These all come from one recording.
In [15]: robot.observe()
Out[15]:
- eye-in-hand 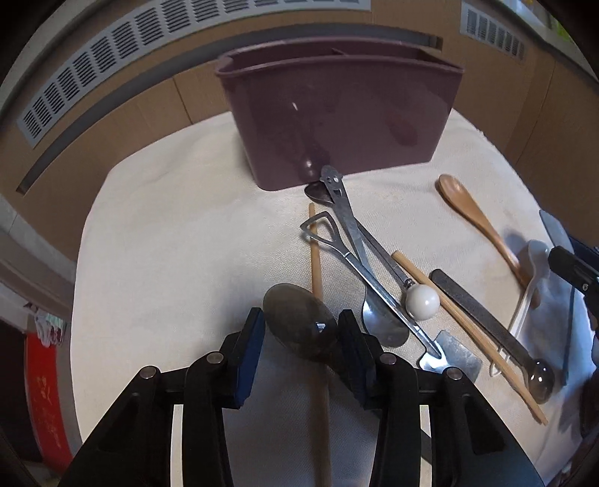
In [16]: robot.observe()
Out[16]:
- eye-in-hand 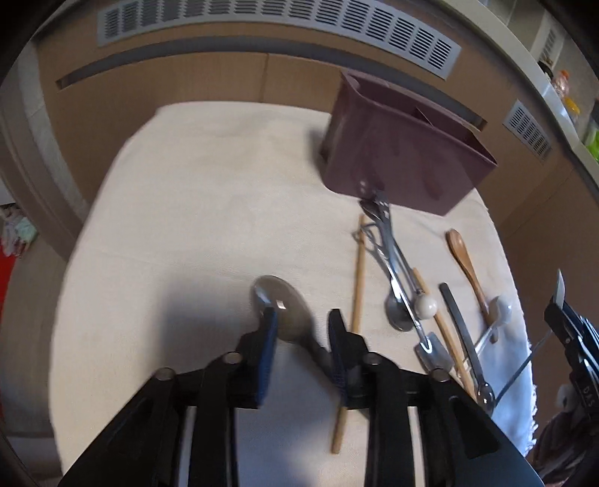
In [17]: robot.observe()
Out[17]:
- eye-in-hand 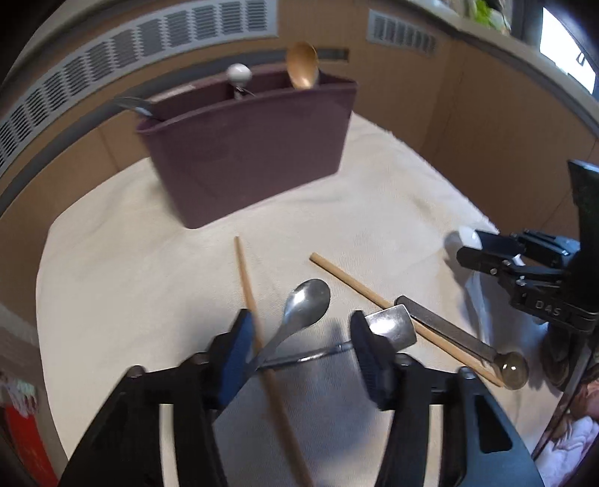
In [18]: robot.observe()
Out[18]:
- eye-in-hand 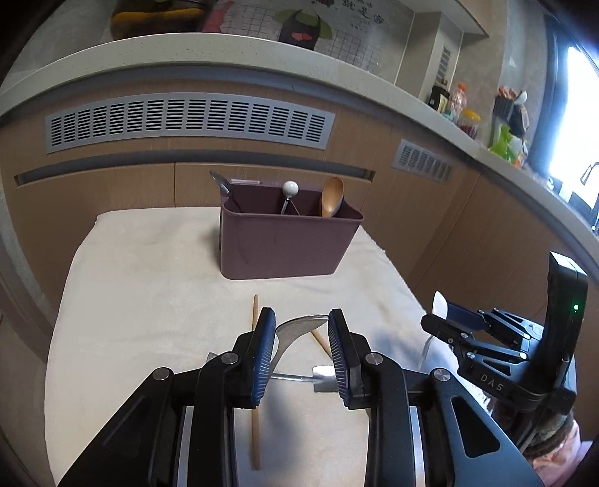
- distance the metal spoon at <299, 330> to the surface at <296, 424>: 125 mm
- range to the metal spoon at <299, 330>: 131 mm
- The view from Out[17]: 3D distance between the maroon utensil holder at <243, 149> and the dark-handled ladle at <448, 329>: 210 mm
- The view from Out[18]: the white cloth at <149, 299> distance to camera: 235 mm
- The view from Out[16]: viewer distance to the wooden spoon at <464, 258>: 219 mm
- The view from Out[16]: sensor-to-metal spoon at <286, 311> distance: 140 mm
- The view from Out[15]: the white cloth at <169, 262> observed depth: 160 mm
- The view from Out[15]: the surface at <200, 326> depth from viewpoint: 134 mm
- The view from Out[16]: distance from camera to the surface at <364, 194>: 227 mm
